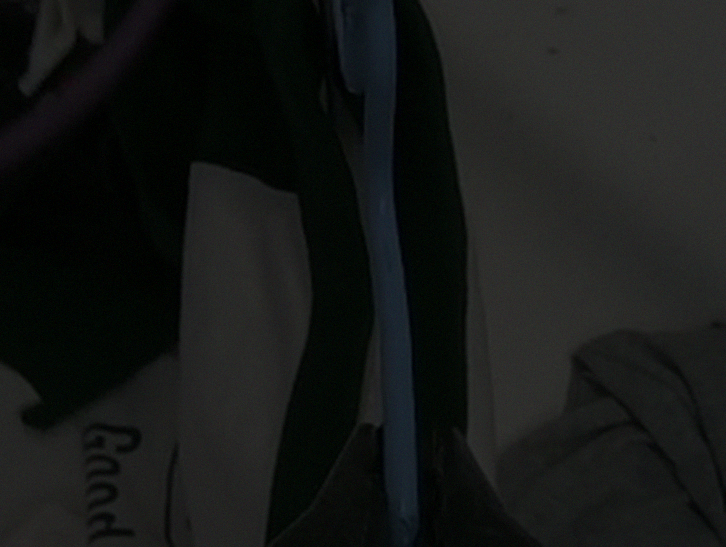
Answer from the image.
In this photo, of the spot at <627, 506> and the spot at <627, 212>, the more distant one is the spot at <627, 212>.
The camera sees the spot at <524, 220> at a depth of 19 inches.
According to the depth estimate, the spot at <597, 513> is 16 inches from the camera.
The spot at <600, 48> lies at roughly 21 inches from the camera.
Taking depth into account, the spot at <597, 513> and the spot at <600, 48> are 10 inches apart.
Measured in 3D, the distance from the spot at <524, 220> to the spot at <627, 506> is 6 inches.
